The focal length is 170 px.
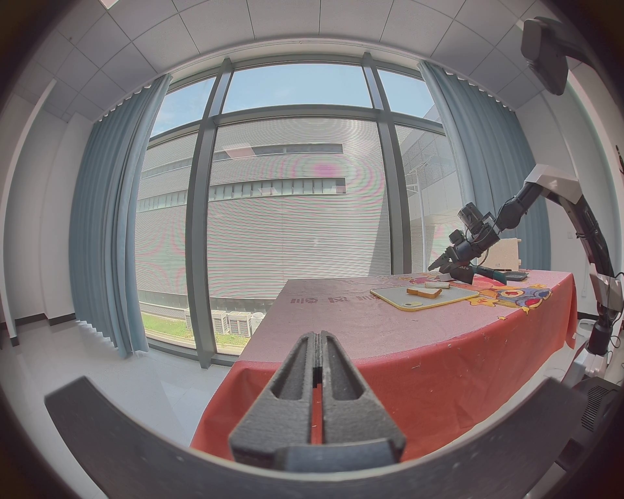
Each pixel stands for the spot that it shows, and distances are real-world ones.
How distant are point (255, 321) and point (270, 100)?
1.93 m

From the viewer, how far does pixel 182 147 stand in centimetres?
116.3

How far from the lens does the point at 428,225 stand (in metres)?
1.23

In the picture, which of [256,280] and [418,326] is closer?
[418,326]

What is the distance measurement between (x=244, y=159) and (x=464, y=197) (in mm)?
1775

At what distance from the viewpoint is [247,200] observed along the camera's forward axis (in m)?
1.22

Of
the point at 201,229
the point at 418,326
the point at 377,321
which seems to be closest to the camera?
the point at 418,326

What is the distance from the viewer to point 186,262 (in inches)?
40.54

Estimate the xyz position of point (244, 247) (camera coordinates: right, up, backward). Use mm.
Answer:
(-521, 4, -1224)

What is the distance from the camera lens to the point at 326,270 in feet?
4.05

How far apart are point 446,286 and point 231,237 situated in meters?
1.31

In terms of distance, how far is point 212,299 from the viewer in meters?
1.22

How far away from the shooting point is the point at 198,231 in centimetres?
110.8

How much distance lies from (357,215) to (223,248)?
1057 millimetres

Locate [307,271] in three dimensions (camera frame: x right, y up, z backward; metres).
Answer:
(-0.044, -0.173, -1.231)

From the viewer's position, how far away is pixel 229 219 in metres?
1.22

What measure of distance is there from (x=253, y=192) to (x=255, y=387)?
4.220ft

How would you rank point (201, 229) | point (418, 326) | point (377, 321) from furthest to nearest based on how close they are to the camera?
point (201, 229) > point (377, 321) > point (418, 326)

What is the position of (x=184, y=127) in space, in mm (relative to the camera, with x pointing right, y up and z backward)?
(-1188, 1105, -1108)

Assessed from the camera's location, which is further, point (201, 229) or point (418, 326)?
point (201, 229)

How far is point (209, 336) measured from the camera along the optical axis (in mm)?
1162

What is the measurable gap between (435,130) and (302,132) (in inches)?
50.96

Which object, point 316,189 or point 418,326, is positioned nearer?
point 418,326
